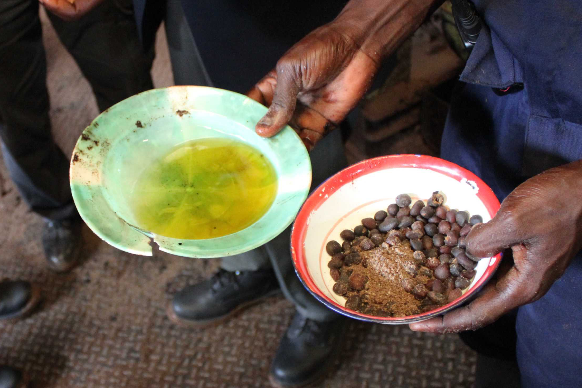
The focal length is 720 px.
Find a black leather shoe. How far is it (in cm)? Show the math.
Pixel: (221, 296)
Edges: (168, 313), (275, 278)
Apparent span = √((275 - 168)² + (313 - 278)²) = 113 px
True span ≈ 16.1 cm
Distance = focal length × true span / apparent span = 720 × 16.1 / 113 = 102.6 cm
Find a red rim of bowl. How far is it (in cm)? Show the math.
Pixel: (367, 170)
Edges: (291, 252), (496, 198)
Apparent span = √((496 - 291)² + (252 - 198)²) = 212 px
True span ≈ 19.8 cm
Distance = focal length × true span / apparent span = 720 × 19.8 / 212 = 67.2 cm
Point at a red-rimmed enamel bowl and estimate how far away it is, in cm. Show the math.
Pixel: (371, 199)
Edges: (291, 249), (486, 184)
Apparent span = √((486 - 291)² + (249 - 184)²) = 206 px
True span ≈ 19.7 cm
Distance = focal length × true span / apparent span = 720 × 19.7 / 206 = 68.9 cm
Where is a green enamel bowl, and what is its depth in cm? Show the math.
Pixel: (160, 134)
Edges: (70, 166), (309, 162)
Apparent span = √((309 - 70)² + (166 - 162)²) = 239 px
True span ≈ 23.3 cm
Distance = focal length × true span / apparent span = 720 × 23.3 / 239 = 70.2 cm
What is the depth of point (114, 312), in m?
1.06
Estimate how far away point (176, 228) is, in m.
0.68
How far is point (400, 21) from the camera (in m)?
0.76
